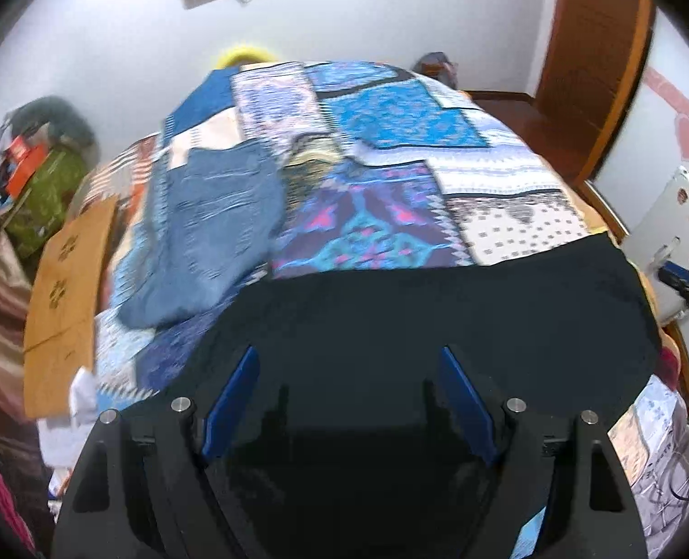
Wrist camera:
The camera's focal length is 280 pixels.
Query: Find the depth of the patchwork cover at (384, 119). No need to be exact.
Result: 0.41 metres
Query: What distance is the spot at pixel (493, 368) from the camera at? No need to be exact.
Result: 0.17 metres
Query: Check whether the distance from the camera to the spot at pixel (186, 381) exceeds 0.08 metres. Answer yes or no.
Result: yes
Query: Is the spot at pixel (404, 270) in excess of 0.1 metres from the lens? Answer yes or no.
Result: yes
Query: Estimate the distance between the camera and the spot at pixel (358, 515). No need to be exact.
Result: 0.12 metres
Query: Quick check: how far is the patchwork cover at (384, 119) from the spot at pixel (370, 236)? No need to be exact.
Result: 0.27 metres
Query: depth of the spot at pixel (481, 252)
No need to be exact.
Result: 0.28 metres
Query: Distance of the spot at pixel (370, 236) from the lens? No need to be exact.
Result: 0.28 metres
